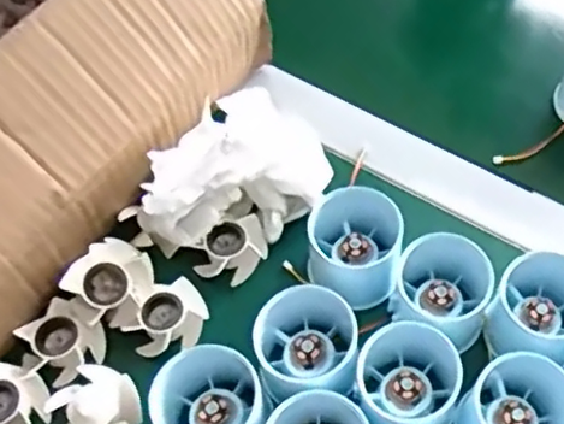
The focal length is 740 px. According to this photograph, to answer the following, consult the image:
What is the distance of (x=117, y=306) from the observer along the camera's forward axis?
42.4cm

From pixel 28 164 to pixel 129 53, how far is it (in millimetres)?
85

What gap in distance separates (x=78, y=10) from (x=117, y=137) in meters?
0.069

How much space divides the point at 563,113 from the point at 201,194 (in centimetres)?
25.7

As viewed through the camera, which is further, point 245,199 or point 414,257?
point 245,199

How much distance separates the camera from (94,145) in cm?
42.2

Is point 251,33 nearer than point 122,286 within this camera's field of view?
No

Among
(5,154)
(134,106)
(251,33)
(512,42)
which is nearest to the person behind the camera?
(5,154)

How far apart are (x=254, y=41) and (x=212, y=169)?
0.411 feet

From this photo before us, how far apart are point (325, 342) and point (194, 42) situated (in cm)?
19.6

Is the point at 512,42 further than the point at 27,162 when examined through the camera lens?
Yes

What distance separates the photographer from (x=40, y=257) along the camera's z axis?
1.362 feet

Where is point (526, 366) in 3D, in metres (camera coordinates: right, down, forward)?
(0.131, 0.083, 0.386)

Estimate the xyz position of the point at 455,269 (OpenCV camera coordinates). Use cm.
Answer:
(10.0, 3.3, 42.3)

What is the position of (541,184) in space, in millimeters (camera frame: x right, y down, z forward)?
(172, -18, 476)

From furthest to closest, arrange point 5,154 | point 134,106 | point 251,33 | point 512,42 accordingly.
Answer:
1. point 512,42
2. point 251,33
3. point 134,106
4. point 5,154

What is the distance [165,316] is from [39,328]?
6.6 cm

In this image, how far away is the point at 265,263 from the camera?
0.451 meters

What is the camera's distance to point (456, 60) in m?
0.962

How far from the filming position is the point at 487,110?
1.021m

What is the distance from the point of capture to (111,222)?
0.456 m

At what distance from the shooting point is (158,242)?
0.464 m

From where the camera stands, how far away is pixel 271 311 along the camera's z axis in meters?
0.388
